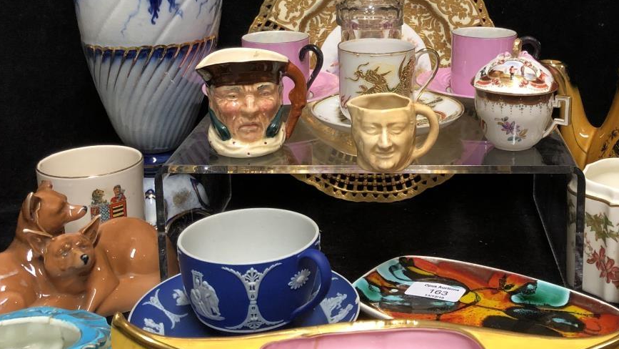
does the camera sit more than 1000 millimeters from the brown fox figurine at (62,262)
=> No.
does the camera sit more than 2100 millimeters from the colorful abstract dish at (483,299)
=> No.
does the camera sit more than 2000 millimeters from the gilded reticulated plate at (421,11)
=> No.
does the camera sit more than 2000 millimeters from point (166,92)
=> No.
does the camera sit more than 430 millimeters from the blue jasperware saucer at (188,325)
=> Yes.
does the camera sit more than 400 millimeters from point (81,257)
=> Yes.
